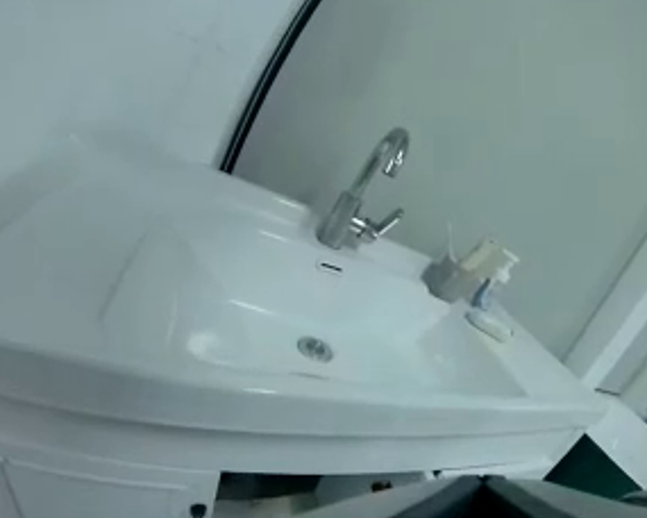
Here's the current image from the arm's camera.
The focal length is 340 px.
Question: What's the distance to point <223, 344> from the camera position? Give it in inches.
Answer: 21.4 inches

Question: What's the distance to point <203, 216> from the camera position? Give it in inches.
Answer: 24.3 inches

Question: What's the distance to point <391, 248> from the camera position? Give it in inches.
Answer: 31.7 inches

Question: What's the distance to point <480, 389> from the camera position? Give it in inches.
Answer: 21.8 inches

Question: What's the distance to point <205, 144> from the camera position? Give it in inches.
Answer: 26.1 inches

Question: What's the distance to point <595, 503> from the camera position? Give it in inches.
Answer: 2.2 inches

